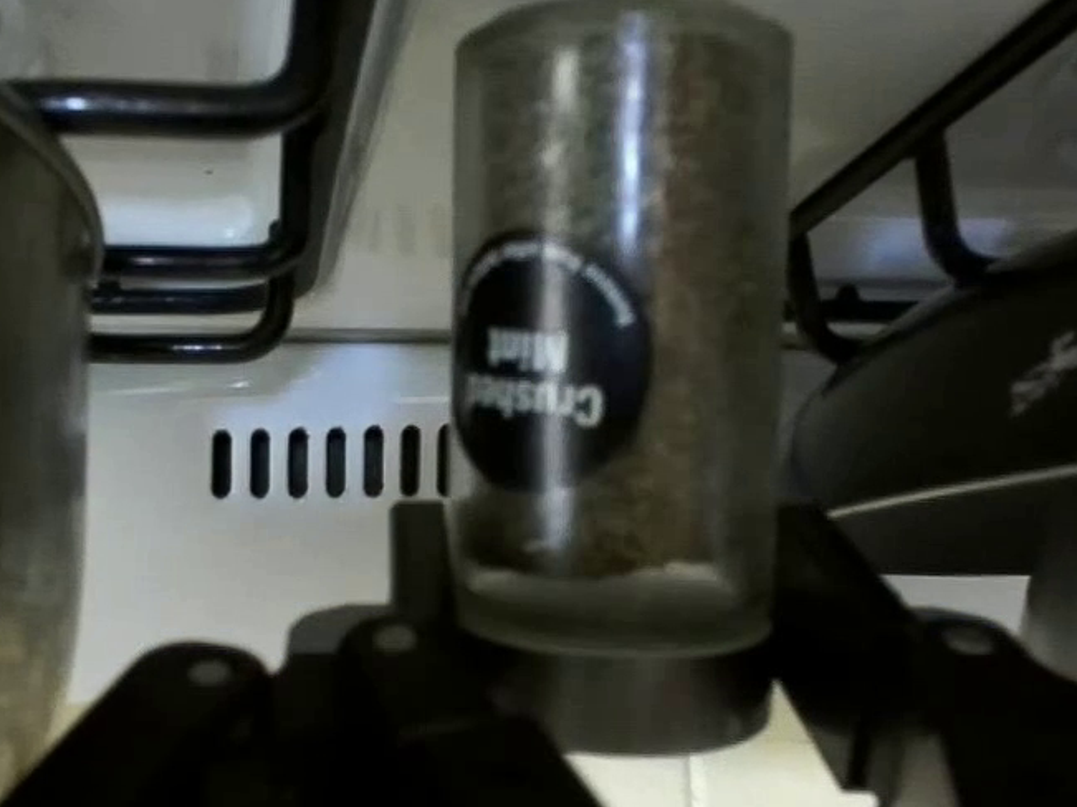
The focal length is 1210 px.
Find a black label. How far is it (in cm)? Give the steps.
Location: (551, 333)
Endpoints: (549, 489), (555, 243)
Apparent size = sqrt((555 - 549)^2 + (489 - 243)^2) = 246 px
True size ≈ 2.7 cm
Depth = focal length * true size / apparent size = 1210 * 2.7 / 246 = 13.3 cm
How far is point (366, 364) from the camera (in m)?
0.346
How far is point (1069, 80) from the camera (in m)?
0.247
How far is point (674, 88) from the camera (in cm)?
12.8
